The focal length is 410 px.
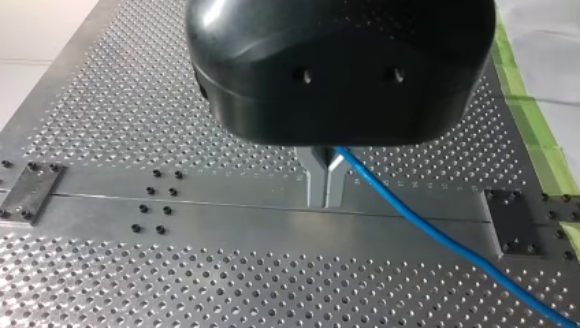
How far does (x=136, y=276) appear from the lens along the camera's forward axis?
47.5 centimetres

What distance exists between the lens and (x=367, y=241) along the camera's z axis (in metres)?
0.512

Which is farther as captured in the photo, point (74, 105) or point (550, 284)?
point (74, 105)

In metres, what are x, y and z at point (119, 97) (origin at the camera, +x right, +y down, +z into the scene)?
(-0.285, -0.129, 0.680)

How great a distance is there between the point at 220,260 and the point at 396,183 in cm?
25.7

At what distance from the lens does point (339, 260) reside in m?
0.494

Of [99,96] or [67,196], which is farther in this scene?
[99,96]

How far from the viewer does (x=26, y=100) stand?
0.670m

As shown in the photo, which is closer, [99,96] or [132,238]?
[132,238]

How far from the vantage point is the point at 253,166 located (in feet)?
1.934

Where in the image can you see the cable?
(439, 237)

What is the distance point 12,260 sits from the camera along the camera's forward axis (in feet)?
1.591

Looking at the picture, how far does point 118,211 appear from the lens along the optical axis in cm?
53.4

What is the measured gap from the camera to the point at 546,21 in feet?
2.894

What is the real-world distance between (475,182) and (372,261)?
0.658 feet

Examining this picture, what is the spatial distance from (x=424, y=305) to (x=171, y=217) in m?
0.320

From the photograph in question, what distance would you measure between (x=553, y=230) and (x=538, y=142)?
0.534 ft

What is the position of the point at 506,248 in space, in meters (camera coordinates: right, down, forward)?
(0.255, 0.086, 0.502)
